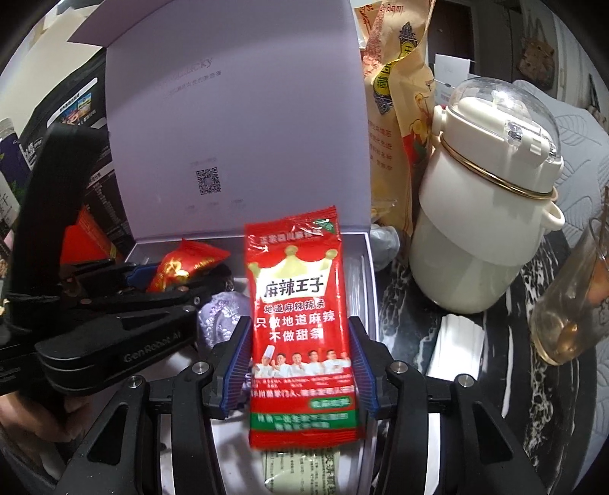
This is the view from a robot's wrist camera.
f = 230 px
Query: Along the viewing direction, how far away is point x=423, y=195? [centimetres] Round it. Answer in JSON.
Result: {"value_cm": 13}
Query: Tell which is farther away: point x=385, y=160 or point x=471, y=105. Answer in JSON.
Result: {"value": "point x=385, y=160"}
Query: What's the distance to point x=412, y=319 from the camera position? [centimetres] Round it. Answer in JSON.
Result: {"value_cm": 16}
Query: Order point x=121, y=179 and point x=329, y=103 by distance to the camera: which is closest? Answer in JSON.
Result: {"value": "point x=329, y=103"}
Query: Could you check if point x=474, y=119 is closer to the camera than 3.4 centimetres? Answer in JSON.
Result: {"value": false}
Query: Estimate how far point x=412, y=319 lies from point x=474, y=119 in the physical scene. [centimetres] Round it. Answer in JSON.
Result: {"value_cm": 15}
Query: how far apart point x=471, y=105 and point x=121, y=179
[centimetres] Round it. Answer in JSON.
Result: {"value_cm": 27}
